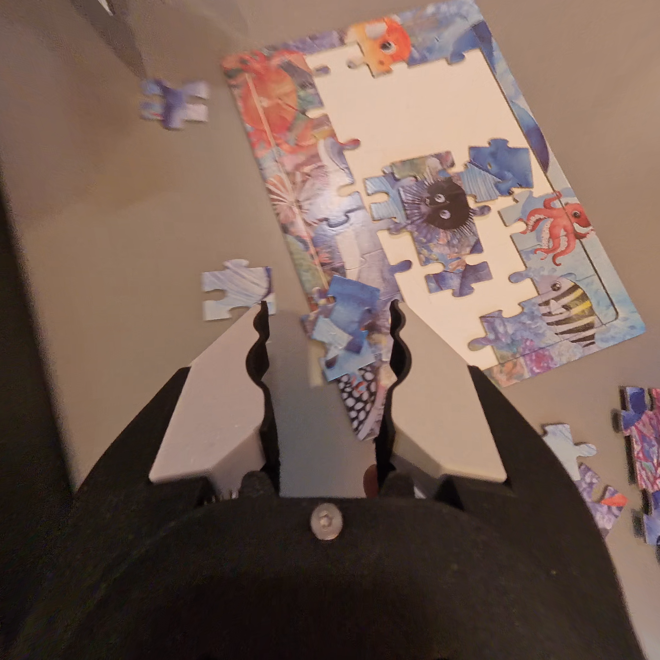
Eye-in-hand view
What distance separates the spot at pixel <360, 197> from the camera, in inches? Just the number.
8.0

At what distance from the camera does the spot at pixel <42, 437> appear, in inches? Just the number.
6.2

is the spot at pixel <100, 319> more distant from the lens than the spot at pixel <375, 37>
No

